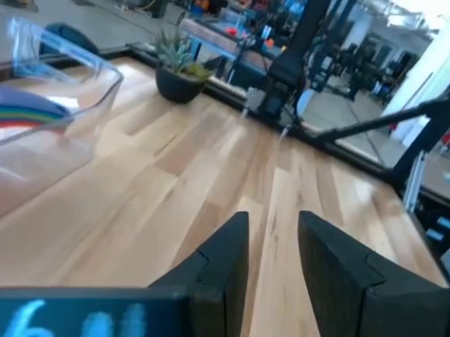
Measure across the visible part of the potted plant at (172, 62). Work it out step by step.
Physical span ≈ 13.8 cm
Edge pixels: (155, 38), (195, 96)
Span in the image = √((195 − 155)² + (96 − 38)²) = 70 px
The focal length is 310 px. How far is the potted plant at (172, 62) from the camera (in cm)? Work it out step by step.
Distance = focal length × physical span ÷ span in the image = 310 × 13.8 ÷ 70 = 61.1 cm
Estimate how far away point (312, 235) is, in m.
0.09
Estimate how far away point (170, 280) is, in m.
0.06
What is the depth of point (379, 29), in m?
4.00
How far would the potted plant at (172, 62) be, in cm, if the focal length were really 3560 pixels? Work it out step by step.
Distance = focal length × physical span ÷ span in the image = 3560 × 13.8 ÷ 70 = 701.8 cm
